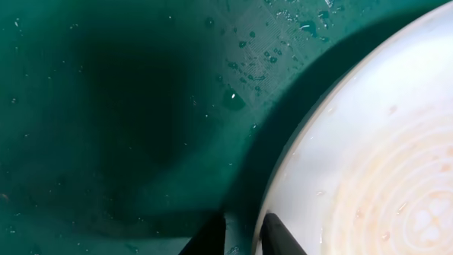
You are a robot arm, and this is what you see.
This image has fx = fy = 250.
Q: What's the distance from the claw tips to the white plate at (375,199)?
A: About 5.8 cm straight-line.
